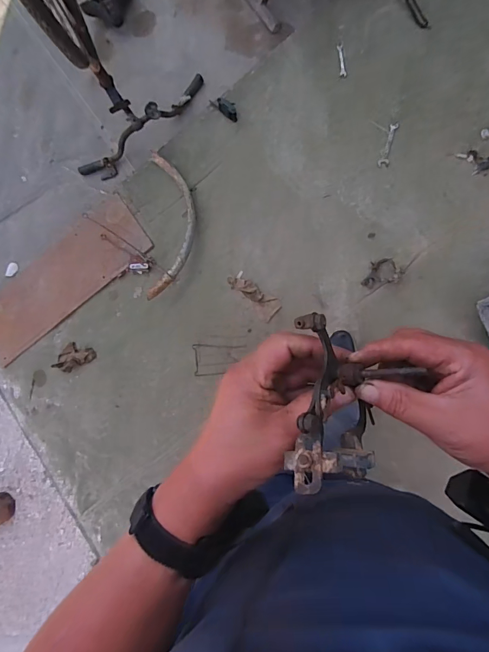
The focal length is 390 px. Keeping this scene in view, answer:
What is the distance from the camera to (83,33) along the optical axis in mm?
986

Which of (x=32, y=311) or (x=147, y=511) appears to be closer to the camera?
(x=147, y=511)

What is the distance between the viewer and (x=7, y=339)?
146.7cm

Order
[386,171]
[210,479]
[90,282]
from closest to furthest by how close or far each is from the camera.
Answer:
[210,479] → [386,171] → [90,282]

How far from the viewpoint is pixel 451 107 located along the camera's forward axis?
1194mm

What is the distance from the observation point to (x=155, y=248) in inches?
53.72

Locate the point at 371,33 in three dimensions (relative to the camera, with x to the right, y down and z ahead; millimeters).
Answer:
(406, -933, 1251)

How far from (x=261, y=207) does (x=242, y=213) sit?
0.212 ft

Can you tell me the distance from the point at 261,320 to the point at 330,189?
1.562 feet

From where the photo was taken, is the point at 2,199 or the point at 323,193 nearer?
the point at 323,193

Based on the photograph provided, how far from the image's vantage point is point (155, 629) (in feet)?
0.895

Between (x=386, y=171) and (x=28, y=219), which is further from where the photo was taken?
(x=28, y=219)

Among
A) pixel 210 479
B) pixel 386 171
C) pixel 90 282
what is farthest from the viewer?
pixel 90 282

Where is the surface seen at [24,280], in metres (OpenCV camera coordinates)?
(-0.820, -0.168, 1.456)

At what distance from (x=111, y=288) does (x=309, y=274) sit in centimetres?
69.9

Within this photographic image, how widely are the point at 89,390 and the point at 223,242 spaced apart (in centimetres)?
70.8

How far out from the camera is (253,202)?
1306mm

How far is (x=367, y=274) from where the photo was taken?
1.214 metres

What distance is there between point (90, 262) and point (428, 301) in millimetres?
1129

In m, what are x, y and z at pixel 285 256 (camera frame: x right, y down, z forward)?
(0.136, -0.228, 1.283)

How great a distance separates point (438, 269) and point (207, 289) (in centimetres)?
72.0

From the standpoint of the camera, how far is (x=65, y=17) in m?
0.902

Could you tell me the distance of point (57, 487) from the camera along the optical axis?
1417mm
